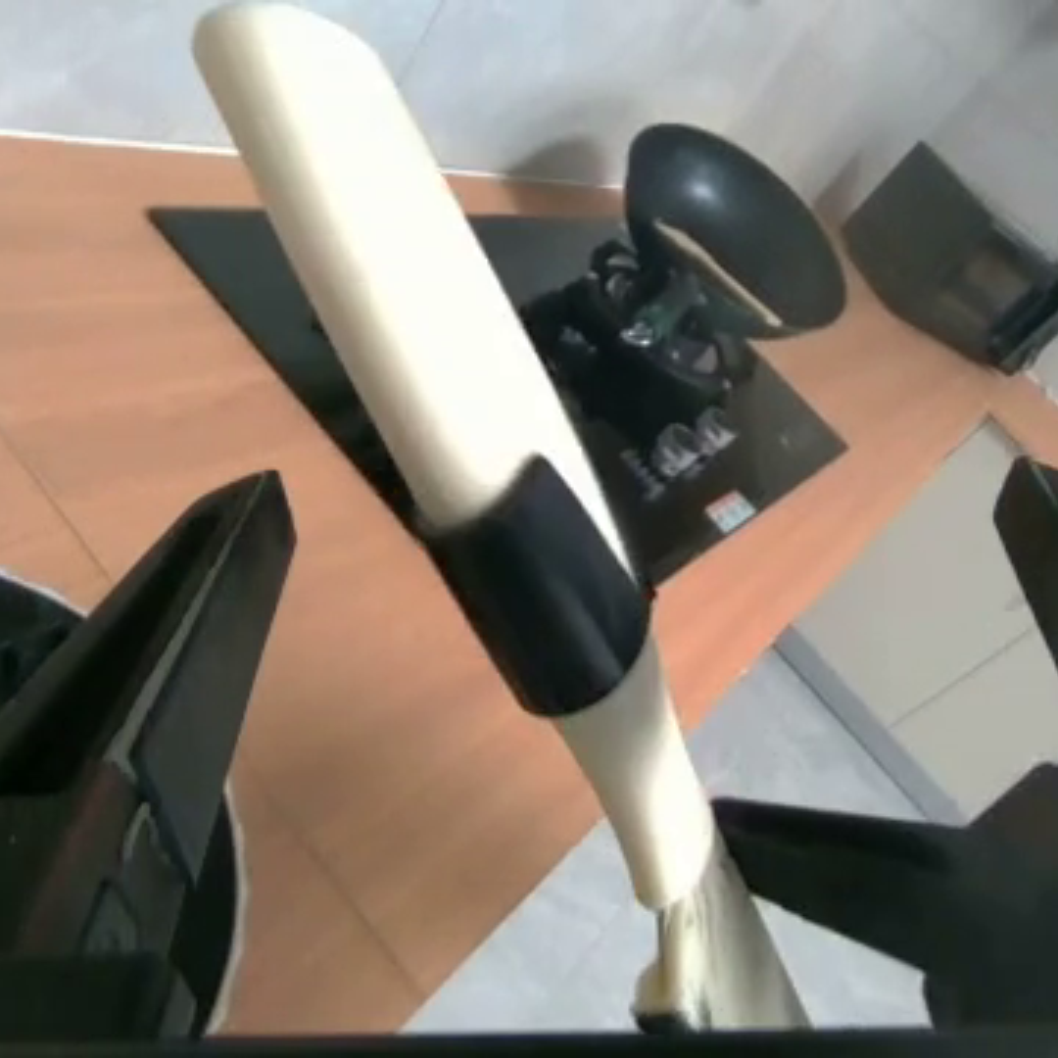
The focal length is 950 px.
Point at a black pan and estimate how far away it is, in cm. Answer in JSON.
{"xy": [709, 192], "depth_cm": 102.7}
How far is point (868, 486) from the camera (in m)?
1.146
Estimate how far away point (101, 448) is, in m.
0.492
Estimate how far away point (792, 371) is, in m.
1.221
